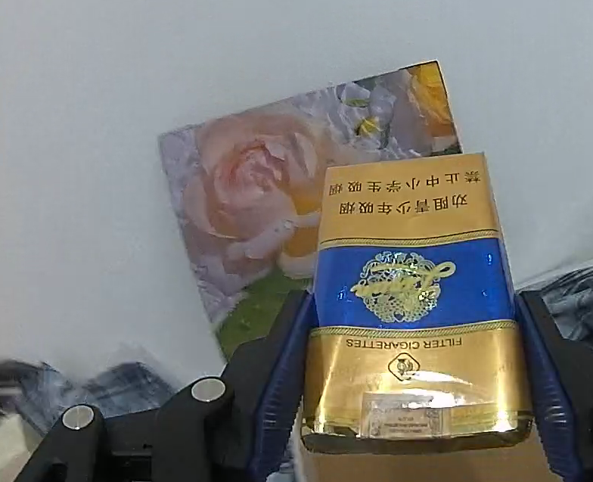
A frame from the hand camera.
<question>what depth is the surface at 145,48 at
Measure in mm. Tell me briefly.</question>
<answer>The surface at 145,48 sits 439 millimetres from the camera.</answer>
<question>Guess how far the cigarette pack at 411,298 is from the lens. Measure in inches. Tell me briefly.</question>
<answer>From where the picture was taken, the cigarette pack at 411,298 is about 4.3 inches away.</answer>
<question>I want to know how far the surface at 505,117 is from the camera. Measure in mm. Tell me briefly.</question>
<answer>Seen from the camera, the surface at 505,117 lies at a depth of 479 millimetres.</answer>
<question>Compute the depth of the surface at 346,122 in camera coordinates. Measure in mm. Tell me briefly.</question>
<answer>The depth of the surface at 346,122 is 442 millimetres.</answer>
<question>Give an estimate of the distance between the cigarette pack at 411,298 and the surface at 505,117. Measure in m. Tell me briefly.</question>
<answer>distance from the cigarette pack at 411,298 to the surface at 505,117 is roughly 0.453 metres</answer>
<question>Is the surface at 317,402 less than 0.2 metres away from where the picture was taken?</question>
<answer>yes</answer>
